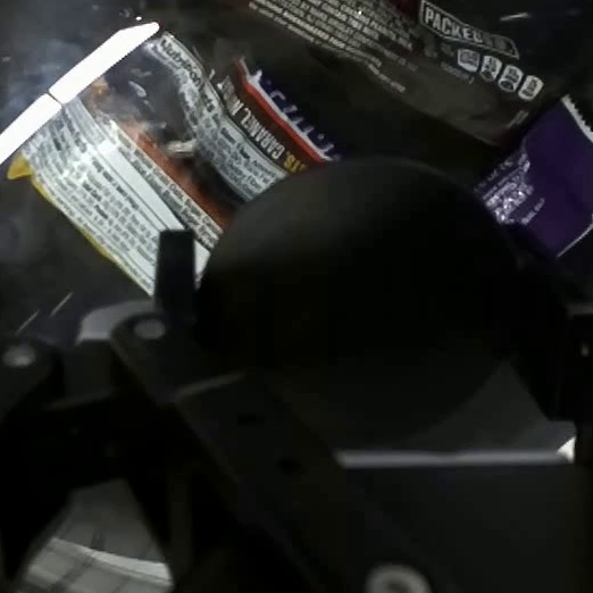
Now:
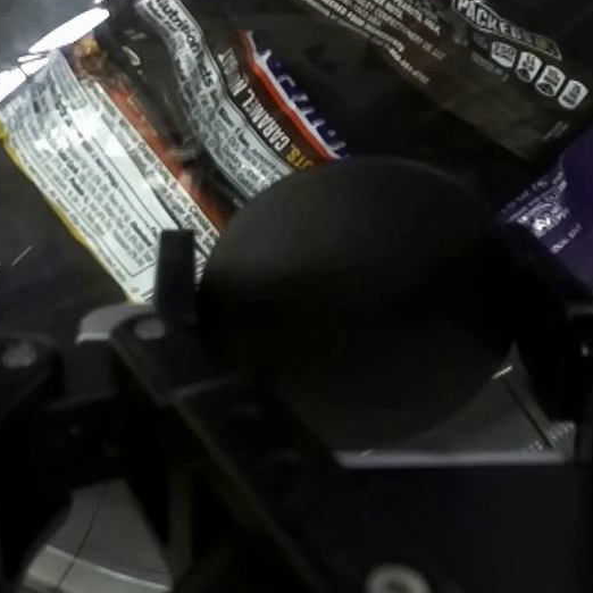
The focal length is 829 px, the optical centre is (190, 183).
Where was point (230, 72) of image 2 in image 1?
[228, 96]
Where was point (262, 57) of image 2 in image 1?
[255, 77]
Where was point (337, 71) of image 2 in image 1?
[324, 87]
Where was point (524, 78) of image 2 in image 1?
[487, 79]
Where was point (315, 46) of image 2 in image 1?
[302, 67]
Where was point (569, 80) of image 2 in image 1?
[527, 75]
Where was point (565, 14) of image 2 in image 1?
[519, 11]
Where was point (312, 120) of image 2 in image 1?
[303, 128]
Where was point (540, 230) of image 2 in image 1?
[509, 207]
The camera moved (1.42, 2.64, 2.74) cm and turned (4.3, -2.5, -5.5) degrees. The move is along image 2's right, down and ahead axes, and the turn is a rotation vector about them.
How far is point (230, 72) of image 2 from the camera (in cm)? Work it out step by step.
In image 1: (228, 96)
Lens distortion: small
Without the rotation = (228, 96) rotated by (-4.3, 2.5, 5.5) degrees = (269, 164)
Shift in y = 164 − 72 = 92 px
Pixels from centre = 164 − 183 = -19 px
Depth = (focal length × move down − pixels from centre × move ahead) ÷ shift = (829 × 2.64 − (-19) × 2.74) ÷ 92 = (2188.56 − (-52.06)) ÷ 92 = 2240.62 ÷ 92 = 24.4 cm
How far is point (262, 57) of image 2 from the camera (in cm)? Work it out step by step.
In image 1: (255, 77)
Lens distortion: small
Without the rotation = (255, 77) rotated by (-4.3, 2.5, 5.5) degrees = (298, 148)
Shift in y = 148 − 57 = 91 px
Pixels from centre = 148 − 183 = -35 px
Depth = (focal length × move down − pixels from centre × move ahead) ÷ shift = (829 × 2.64 − (-35) × 2.74) ÷ 91 = (2188.56 − (-95.9)) ÷ 91 = 2284.46 ÷ 91 = 25.1 cm
